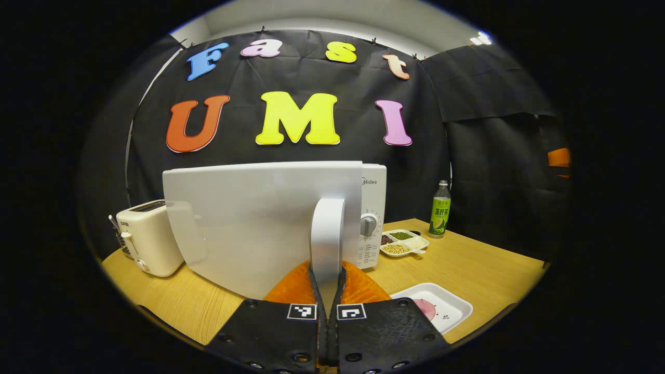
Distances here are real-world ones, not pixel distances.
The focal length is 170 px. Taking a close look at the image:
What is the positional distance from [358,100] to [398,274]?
82.0 centimetres

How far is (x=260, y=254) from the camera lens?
0.15 meters

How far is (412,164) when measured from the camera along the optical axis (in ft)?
2.63

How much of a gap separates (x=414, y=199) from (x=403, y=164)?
0.746ft

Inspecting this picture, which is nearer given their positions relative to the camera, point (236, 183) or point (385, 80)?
point (236, 183)

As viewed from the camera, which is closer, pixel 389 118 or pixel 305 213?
pixel 305 213

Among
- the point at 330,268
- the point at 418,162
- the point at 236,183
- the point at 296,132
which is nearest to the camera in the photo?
the point at 330,268

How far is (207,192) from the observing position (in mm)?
142

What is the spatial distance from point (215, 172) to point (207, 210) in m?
0.05

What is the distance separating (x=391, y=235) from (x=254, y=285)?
1.485 feet

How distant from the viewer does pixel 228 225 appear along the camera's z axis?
0.484 feet

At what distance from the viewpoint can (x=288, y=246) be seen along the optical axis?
0.15 metres

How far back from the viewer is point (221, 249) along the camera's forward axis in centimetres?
15.4

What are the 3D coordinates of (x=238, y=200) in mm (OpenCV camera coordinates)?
(-89, 12, 143)

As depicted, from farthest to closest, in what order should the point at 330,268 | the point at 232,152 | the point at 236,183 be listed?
1. the point at 232,152
2. the point at 236,183
3. the point at 330,268

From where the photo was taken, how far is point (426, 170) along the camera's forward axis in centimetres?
83.1

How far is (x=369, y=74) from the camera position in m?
0.71

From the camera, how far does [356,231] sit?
14.8 centimetres

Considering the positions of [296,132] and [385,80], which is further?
[385,80]

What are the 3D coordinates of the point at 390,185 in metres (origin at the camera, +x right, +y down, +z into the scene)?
(0.288, -0.026, 0.767)

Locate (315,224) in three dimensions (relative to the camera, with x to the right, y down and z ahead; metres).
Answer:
(-0.011, 0.029, 0.117)

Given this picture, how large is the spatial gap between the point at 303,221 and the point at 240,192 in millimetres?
68

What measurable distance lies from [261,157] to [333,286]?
0.61 m
